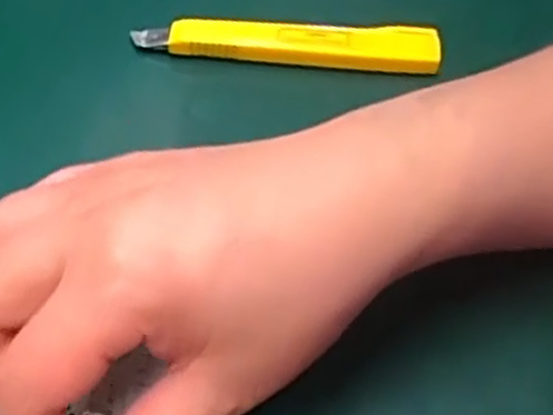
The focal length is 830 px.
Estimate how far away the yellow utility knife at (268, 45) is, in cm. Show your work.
Edges: (130, 39), (442, 51)
Physical size across the view ≈ 13.4 cm
Size in the image = sqrt((442 - 130)^2 + (51 - 39)^2) = 312 px
Distance from the camera = focal length * physical size / size in the image = 830 * 13.4 / 312 = 35.6 cm
